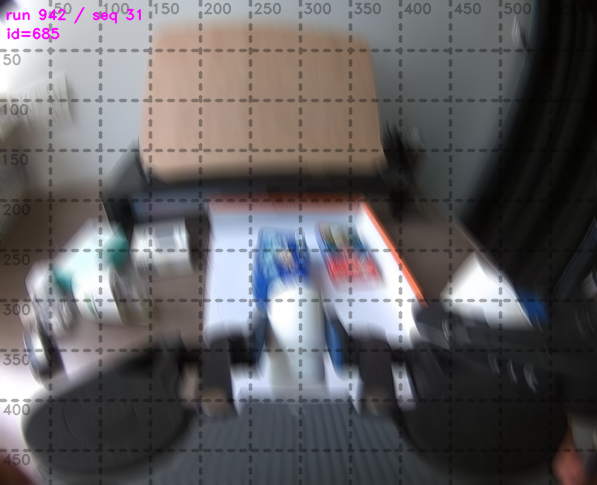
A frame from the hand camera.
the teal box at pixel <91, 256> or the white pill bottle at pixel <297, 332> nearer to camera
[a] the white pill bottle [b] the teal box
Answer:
a
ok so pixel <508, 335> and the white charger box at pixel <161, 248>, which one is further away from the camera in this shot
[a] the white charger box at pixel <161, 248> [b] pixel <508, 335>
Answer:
a
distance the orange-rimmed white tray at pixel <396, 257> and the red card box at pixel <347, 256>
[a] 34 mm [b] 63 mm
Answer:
b
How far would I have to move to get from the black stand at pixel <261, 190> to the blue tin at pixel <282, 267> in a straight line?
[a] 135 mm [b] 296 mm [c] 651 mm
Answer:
a
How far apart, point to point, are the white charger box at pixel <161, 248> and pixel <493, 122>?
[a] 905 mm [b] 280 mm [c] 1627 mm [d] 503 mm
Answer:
a
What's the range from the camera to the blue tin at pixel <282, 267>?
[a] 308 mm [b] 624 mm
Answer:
a
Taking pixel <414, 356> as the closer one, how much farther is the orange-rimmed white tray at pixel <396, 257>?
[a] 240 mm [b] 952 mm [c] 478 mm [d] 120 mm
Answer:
a
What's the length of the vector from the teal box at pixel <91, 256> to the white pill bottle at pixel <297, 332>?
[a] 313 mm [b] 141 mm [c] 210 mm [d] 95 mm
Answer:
a
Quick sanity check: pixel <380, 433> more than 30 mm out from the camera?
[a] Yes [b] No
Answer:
a
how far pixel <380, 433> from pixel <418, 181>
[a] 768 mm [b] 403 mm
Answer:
a
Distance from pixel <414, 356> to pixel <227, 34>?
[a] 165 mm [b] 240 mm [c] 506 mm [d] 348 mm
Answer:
c
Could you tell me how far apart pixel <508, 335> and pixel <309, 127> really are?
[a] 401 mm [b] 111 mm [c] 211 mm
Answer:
a
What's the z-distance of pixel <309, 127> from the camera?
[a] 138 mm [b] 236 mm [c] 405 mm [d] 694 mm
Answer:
c
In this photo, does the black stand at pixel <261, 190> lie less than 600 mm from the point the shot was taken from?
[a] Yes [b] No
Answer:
a
